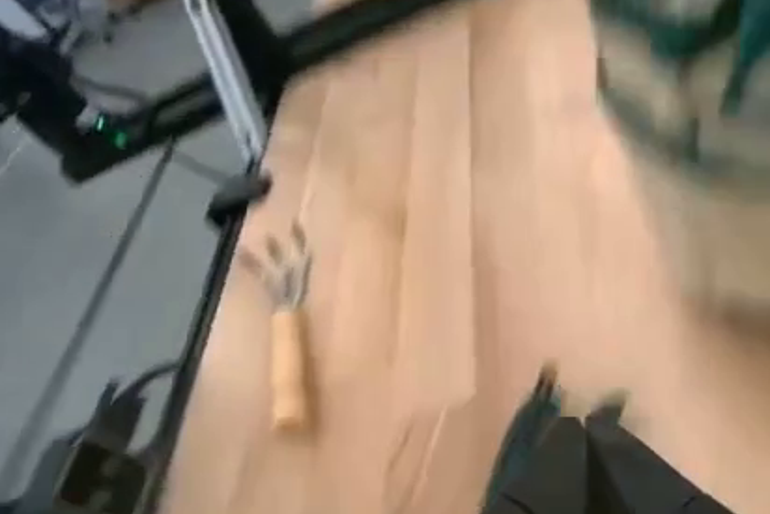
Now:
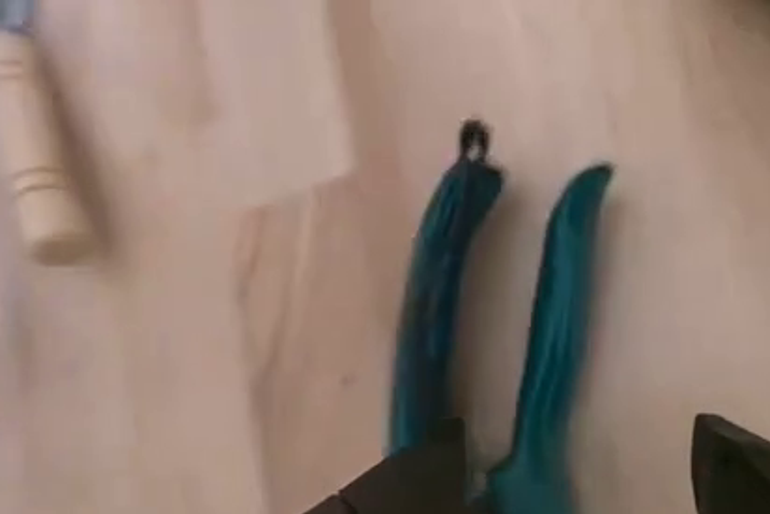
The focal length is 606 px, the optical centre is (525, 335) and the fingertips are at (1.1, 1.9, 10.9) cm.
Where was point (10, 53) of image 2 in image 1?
[287, 323]
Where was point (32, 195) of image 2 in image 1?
[281, 396]
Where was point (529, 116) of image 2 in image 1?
[581, 370]
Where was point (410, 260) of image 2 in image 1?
[497, 449]
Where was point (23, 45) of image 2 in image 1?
[294, 319]
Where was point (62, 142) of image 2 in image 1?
[302, 370]
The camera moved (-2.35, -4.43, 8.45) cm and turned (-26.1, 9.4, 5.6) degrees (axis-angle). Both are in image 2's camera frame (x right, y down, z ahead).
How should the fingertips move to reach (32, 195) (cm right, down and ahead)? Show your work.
Match in image 1: (281, 396)
Lens distortion: small
Without the rotation = (281, 396) rotated by (26.1, -9.4, -5.6) degrees = (131, 136)
Disparity in x = 131 − 32 = 99 px
Pixels from centre = 131 − 525 = -394 px
Depth = (focal length × move right − pixels from centre × move ahead) ÷ disparity = (606 × (-2.35) − (-394) × 8.45) ÷ 99 = (-1424.1 − (-3329.3)) ÷ 99 = 1905.2 ÷ 99 = 19.2 cm
Right of the camera ≈ -15.8 cm
Down from the camera ≈ -4.5 cm
Offset = (right, down, depth) − fingertips = (-15.8, -4.5, 19.2) − (1.1, 1.9, 10.9) = (-16.9, -6.4, 8.3) cm
Between the fingers? no
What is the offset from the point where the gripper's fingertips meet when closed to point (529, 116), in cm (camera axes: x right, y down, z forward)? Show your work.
Match in image 1: (581, 370)
Lens distortion: small
Without the rotation = (581, 370) rotated by (26.1, -9.4, -5.6) degrees = (469, 79)
Disparity in x = 469 − 529 = -60 px
Pixels from centre = 469 − 525 = -56 px
Depth = (focal length × move right − pixels from centre × move ahead) ÷ disparity = (606 × (-2.35) − (-56) × 8.45) ÷ (-60) = (-1424.1 − (-473.2)) ÷ (-60) = -950.9 ÷ (-60) = 15.8 cm
Right of the camera = (x − centre x) × depth ÷ focal length = (529 − 525) × 15.8 ÷ 606 = 0.1 cm
Down from the camera = (y − centre y) × depth ÷ focal length = (116 − 335) × 15.8 ÷ 606 = -5.7 cm
Offset = (right, down, depth) − fingertips = (0.1, -5.7, 15.8) − (1.1, 1.9, 10.9) = (-1.0, -7.6, 4.9) cm
Between the fingers? no
